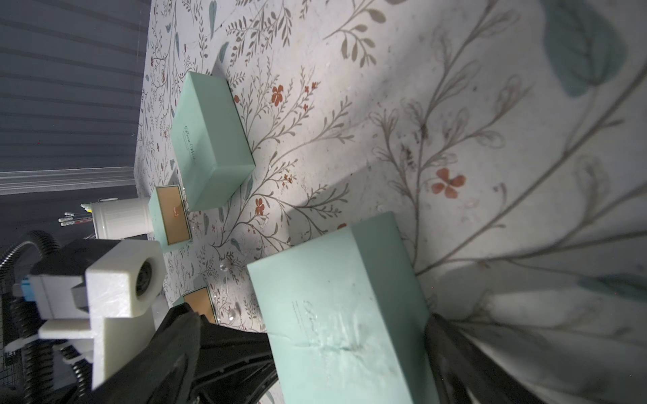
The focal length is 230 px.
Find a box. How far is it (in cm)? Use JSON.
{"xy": [344, 310], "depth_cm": 9.5}
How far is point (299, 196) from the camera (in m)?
0.165
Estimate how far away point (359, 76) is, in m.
0.118
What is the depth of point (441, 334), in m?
0.083
